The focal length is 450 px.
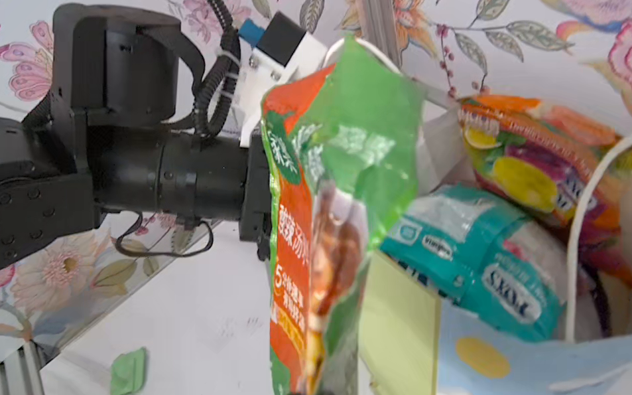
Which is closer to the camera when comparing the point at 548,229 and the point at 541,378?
the point at 541,378

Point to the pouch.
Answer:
[327,213]

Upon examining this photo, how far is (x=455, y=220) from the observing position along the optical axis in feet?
0.968

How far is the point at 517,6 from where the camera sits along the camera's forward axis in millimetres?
581

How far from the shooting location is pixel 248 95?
0.314 meters

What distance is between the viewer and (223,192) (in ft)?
0.980

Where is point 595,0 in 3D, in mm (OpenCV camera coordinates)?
(320, -212, 503)

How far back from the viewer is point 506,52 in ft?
2.098

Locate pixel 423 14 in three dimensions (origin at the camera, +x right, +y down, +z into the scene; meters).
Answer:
(0.176, -0.285, 0.718)

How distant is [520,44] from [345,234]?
636mm

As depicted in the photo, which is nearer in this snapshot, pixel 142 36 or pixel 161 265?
pixel 142 36

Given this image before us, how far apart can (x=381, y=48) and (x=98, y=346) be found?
0.646 metres

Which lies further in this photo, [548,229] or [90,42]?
[548,229]

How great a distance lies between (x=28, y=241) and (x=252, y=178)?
0.131 metres

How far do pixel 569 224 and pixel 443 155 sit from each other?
0.333 ft

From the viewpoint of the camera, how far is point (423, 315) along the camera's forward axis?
28.7cm

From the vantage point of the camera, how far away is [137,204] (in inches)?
11.54

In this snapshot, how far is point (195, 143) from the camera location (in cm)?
29.6
